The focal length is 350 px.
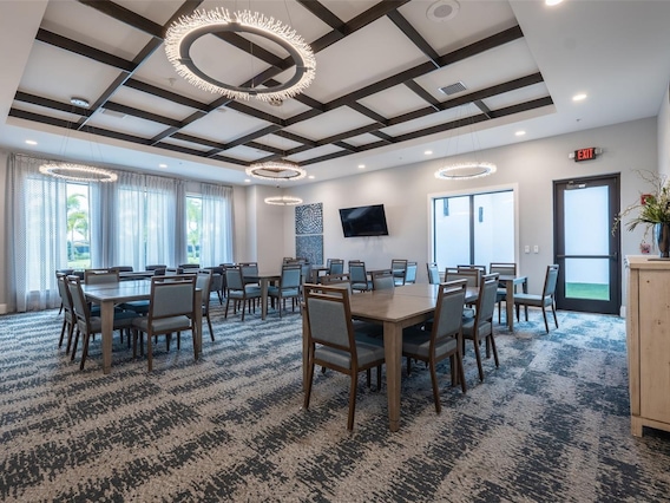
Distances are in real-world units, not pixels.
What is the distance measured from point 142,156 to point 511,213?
7.61 metres

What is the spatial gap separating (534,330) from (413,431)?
343cm

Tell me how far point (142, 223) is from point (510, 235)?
8276 millimetres

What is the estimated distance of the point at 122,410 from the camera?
2690 millimetres

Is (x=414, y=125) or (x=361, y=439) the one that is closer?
(x=361, y=439)

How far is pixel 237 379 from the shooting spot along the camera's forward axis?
3.27 meters

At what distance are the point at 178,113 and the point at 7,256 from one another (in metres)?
4.57

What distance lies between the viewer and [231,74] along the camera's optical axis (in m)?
4.41

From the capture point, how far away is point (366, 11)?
3.22 metres

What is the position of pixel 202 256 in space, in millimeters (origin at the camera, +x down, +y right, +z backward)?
(145, -3613, -9608)

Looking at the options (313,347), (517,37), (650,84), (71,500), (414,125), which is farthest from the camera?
(414,125)

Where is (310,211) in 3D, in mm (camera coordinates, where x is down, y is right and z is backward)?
(-1187, -708, -10399)

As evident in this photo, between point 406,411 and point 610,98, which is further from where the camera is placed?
point 610,98

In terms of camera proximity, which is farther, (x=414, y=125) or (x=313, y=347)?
(x=414, y=125)

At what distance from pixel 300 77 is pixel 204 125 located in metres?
3.97

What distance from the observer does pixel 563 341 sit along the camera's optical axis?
419 cm

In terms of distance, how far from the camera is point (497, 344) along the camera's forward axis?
4.14 metres

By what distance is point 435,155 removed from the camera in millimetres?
7374

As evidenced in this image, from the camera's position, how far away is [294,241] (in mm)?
10962

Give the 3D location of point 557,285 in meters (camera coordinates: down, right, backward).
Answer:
(0.62, 4.09, -6.17)

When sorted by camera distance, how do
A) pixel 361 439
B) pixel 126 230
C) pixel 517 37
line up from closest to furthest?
1. pixel 361 439
2. pixel 517 37
3. pixel 126 230

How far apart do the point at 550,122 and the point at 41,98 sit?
768 centimetres

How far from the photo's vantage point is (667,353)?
201cm
